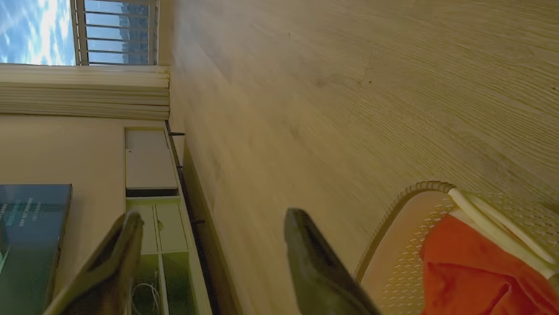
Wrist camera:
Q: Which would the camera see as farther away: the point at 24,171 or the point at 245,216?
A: the point at 24,171
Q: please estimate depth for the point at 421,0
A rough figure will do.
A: 26in
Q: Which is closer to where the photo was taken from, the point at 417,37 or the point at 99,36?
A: the point at 417,37
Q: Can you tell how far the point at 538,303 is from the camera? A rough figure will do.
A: 16in
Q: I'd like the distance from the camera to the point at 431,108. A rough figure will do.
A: 25in
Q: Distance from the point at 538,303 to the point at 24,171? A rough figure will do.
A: 125in
